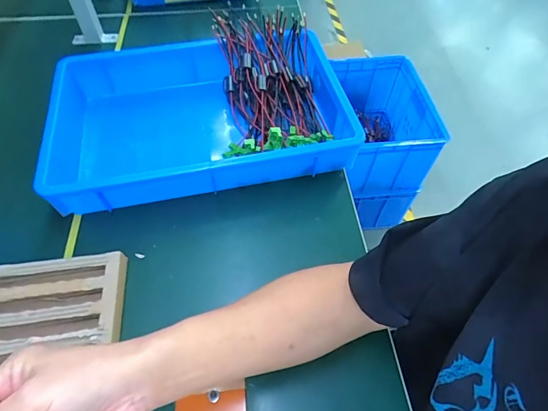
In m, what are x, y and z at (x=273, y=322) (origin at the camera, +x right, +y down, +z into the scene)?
(-0.001, 0.108, 0.340)

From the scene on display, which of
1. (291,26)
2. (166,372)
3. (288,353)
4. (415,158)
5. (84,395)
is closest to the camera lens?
(84,395)

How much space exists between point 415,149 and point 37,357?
0.945 metres

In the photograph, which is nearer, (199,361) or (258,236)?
(199,361)

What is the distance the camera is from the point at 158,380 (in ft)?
0.937

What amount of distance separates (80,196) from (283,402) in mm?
346

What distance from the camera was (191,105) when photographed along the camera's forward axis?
654 mm

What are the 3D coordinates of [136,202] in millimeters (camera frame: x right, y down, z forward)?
(-192, -4, 515)

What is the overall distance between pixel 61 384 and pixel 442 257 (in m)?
0.295

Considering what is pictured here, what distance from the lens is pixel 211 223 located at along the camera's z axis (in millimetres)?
513

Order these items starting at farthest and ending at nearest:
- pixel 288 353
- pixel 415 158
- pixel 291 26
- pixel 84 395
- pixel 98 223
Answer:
pixel 415 158, pixel 291 26, pixel 98 223, pixel 288 353, pixel 84 395

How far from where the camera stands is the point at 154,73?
63.6 cm

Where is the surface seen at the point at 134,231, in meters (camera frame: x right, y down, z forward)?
(-0.188, 0.035, 0.500)

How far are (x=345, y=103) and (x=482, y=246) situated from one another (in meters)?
0.322

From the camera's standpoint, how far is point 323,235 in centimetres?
51.7

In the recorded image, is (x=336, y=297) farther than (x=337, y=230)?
No

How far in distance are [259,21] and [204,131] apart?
7.83 inches

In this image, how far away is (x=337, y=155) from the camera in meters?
0.516

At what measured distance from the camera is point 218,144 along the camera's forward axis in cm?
59.9

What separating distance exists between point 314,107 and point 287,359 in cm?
39.3

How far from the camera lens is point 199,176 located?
1.623 ft

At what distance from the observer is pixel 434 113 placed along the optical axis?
99.4 centimetres

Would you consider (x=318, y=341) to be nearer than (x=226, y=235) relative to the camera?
Yes
